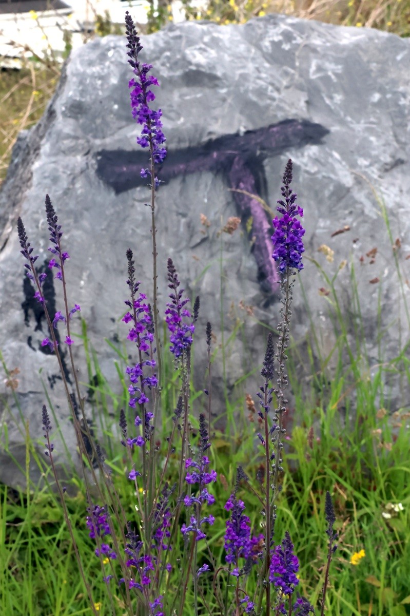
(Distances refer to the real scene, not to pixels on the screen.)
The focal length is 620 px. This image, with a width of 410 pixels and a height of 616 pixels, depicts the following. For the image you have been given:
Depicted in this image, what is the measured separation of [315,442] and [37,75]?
20.9 ft

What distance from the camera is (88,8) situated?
6895mm

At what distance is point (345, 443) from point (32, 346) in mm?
1443

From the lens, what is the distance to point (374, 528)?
2377mm

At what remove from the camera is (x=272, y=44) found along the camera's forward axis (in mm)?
3309

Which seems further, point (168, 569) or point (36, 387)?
point (36, 387)

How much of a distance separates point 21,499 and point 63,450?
281 mm

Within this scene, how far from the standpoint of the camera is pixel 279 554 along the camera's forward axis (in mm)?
1384

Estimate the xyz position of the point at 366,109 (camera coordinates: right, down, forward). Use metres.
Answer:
(0.84, -1.04, 3.25)

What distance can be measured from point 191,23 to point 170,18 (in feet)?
12.1

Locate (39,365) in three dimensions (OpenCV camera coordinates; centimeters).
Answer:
(-74, 26, 280)

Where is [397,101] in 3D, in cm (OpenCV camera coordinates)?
(101, -109, 328)

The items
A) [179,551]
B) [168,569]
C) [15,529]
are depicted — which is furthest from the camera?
[15,529]

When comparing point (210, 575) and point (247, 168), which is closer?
point (210, 575)

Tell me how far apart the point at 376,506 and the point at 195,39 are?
7.98 ft

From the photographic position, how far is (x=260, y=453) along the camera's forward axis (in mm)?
2555

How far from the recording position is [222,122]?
10.1ft

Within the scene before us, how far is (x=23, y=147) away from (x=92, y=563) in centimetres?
241

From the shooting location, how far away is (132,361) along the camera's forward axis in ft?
9.34

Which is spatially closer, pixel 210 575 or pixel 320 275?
pixel 210 575

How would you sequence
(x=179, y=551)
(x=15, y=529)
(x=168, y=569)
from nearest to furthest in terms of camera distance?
(x=168, y=569), (x=179, y=551), (x=15, y=529)

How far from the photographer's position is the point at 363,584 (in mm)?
2148

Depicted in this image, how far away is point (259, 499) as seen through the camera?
135 centimetres
